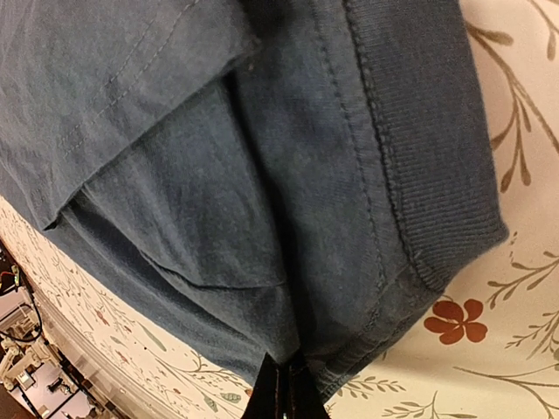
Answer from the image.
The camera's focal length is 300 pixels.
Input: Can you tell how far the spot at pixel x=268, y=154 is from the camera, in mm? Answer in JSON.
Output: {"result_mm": 64}
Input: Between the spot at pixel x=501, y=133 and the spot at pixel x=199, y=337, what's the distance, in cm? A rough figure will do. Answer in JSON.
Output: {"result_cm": 12}
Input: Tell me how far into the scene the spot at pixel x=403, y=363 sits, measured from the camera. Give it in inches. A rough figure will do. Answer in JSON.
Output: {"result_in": 3}
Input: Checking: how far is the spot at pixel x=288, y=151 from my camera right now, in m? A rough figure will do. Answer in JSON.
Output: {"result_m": 0.06}
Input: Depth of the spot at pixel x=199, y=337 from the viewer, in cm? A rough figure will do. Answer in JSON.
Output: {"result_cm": 11}
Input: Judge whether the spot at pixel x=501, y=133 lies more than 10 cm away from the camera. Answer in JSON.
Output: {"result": false}
